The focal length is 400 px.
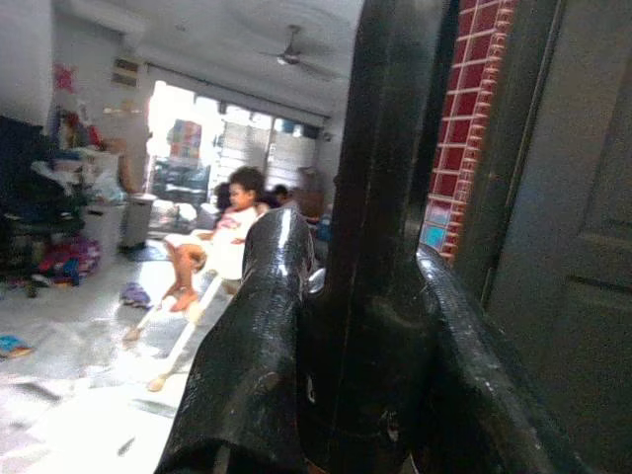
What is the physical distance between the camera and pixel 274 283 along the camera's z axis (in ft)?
0.23

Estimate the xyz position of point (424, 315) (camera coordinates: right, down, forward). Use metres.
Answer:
(0.016, 0.012, 0.061)

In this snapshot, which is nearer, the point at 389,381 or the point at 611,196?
the point at 389,381

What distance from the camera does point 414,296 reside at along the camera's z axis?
6.1 cm

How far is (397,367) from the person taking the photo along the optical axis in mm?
60

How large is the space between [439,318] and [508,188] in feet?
2.97

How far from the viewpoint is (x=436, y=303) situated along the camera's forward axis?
0.07 meters

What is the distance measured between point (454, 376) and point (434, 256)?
0.03 m

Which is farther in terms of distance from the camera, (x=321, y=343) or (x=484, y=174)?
(x=484, y=174)

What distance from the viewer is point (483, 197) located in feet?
2.82

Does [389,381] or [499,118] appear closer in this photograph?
[389,381]

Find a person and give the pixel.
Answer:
(222, 232)

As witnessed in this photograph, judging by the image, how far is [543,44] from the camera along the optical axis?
2.739 feet

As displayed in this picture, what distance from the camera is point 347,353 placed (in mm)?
61

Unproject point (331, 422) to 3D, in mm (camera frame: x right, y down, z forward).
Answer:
(3, 31, 66)

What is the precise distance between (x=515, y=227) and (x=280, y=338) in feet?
2.84

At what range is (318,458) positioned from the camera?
0.07 m
